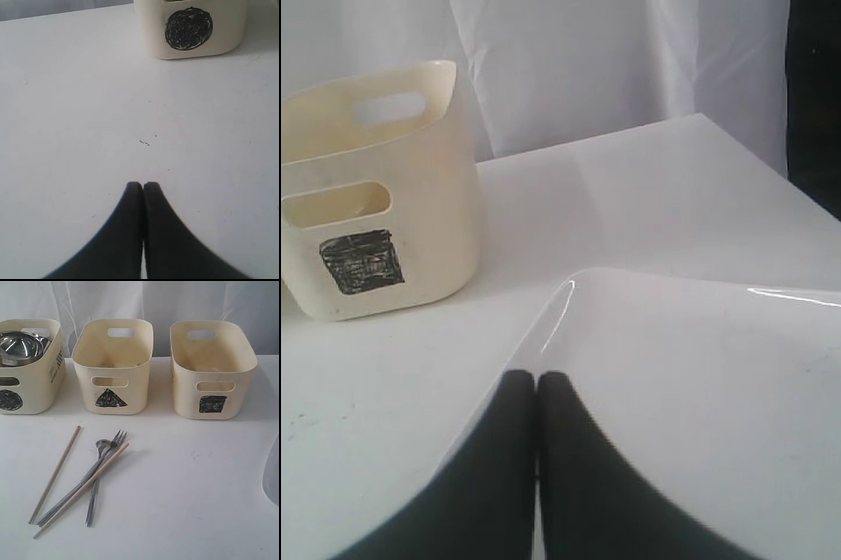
(1) Give the depth of the point at x=752, y=189 relative to the camera.
Solution: 0.578 m
(2) Give the depth of the square bin located at x=357, y=194 relative to the camera.
Solution: 0.507 m
(3) Give the depth of the point at x=412, y=48 relative to the camera.
Solution: 0.683 m
(4) Give the depth of the point at x=786, y=182 relative to the camera.
Solution: 0.581 m
(5) Give the depth of the point at x=568, y=95 relative to the camera.
Solution: 0.734 m
(6) Give the depth of the point at x=491, y=149 relative to the camera.
Solution: 0.766 m
(7) I'm trying to tell which is farther from the camera, the point at x=512, y=336 or the point at x=496, y=408.
Solution: the point at x=512, y=336
